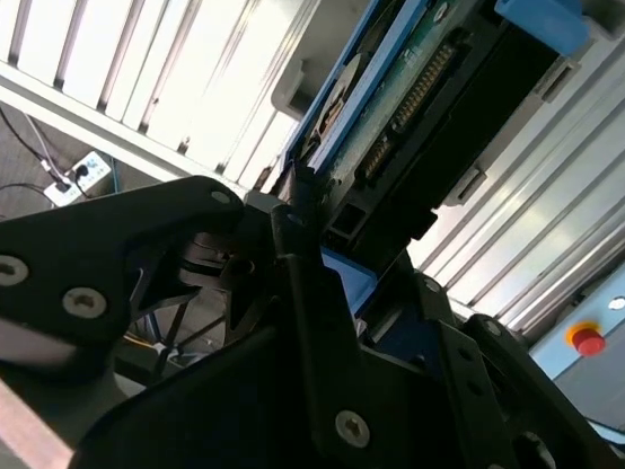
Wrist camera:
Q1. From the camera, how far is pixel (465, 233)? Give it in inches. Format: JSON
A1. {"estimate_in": 18.5}

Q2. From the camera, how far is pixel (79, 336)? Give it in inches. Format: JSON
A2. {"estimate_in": 2.5}

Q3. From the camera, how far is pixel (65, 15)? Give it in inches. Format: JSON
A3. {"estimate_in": 14.5}

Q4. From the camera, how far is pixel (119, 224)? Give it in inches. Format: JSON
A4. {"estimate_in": 3.4}

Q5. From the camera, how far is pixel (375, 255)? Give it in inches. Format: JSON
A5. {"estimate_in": 5.0}

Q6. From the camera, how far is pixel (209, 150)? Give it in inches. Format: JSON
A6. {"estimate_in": 16.9}

